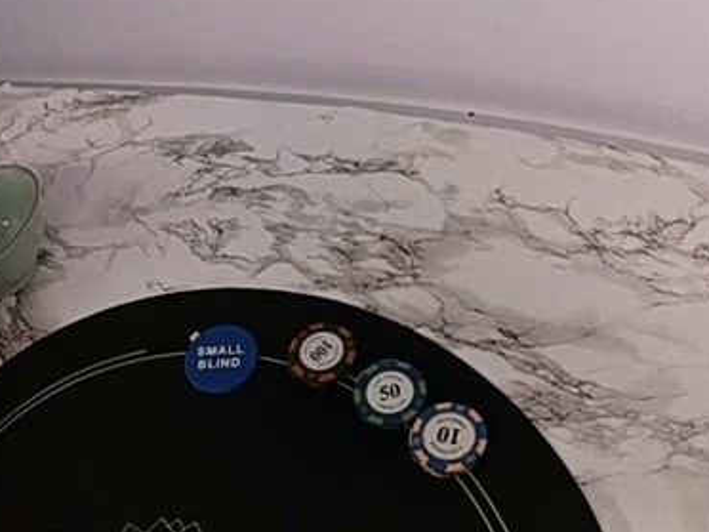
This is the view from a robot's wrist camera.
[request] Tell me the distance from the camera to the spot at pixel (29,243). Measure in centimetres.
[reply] 44.7
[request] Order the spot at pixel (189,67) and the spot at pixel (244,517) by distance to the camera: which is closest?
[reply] spot at pixel (244,517)
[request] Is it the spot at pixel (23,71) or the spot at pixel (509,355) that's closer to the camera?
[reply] spot at pixel (509,355)
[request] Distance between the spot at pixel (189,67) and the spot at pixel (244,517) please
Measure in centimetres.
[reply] 44.4
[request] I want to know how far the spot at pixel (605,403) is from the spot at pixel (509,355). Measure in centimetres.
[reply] 6.4
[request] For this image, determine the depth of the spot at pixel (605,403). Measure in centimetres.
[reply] 35.2
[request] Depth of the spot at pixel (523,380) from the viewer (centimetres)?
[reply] 37.1
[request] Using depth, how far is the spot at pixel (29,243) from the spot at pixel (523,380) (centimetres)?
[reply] 35.7
